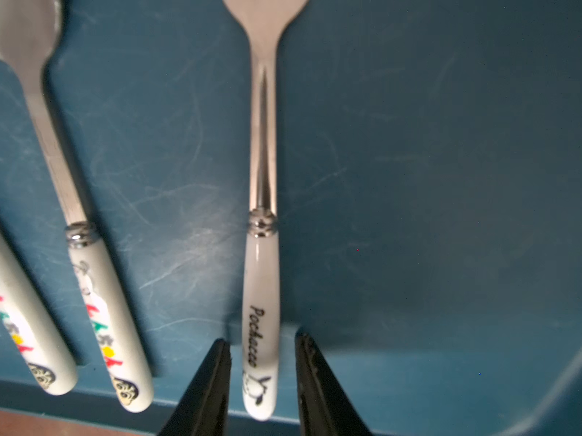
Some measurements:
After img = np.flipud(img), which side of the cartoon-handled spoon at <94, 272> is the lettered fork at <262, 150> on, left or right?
Right
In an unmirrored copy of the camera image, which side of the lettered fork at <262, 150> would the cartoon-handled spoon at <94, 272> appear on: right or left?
Left
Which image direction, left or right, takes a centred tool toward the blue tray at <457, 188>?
Right
